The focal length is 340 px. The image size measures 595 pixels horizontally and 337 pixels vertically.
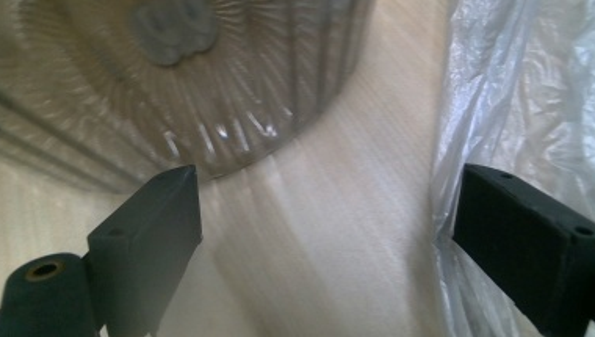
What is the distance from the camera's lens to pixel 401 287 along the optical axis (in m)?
0.101

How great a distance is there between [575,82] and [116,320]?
6.57 inches

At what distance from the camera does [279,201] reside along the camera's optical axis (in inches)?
4.48

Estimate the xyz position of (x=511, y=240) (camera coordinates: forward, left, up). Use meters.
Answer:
(0.075, -0.047, -0.016)

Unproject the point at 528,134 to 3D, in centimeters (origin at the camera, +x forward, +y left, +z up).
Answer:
(11.5, -7.9, 1.2)

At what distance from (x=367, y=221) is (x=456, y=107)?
0.056 meters

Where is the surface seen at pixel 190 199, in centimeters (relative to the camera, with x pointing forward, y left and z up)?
(8.8, 2.8, -0.8)

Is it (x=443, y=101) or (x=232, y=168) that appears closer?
(x=232, y=168)

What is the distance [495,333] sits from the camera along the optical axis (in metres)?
0.096

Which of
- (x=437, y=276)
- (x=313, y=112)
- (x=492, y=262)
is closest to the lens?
(x=492, y=262)

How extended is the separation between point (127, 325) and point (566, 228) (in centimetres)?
8.6

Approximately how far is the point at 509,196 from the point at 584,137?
72 millimetres

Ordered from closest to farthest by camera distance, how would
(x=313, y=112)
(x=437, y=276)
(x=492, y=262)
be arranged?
1. (x=492, y=262)
2. (x=437, y=276)
3. (x=313, y=112)

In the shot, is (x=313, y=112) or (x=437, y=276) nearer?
(x=437, y=276)

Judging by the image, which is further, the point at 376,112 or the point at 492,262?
the point at 376,112

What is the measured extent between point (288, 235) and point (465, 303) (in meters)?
0.055

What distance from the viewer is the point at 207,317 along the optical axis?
100 mm

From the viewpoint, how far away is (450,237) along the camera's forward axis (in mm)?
106

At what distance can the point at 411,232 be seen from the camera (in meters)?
0.108

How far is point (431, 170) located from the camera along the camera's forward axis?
11.6cm

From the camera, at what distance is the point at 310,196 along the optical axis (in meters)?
0.114

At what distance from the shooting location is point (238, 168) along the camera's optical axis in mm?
111
